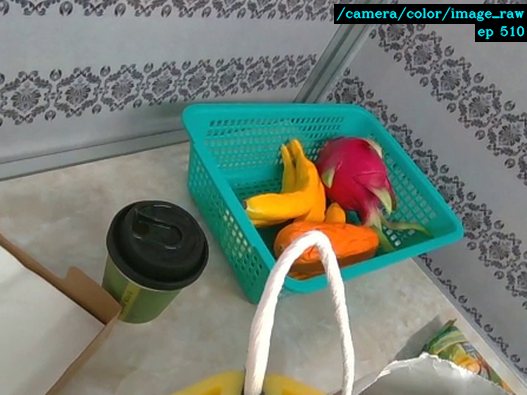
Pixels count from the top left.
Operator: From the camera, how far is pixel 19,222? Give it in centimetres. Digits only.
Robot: 47.2
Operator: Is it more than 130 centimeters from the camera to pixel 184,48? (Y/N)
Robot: N
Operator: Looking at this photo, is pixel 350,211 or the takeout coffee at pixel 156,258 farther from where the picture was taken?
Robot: pixel 350,211
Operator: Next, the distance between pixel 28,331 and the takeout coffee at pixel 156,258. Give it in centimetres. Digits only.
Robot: 13.7
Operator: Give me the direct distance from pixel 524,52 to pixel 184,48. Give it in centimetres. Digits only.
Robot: 45.4
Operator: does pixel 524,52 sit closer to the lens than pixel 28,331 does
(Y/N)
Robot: N
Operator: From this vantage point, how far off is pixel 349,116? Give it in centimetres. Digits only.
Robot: 73.5
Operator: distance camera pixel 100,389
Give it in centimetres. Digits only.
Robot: 39.9
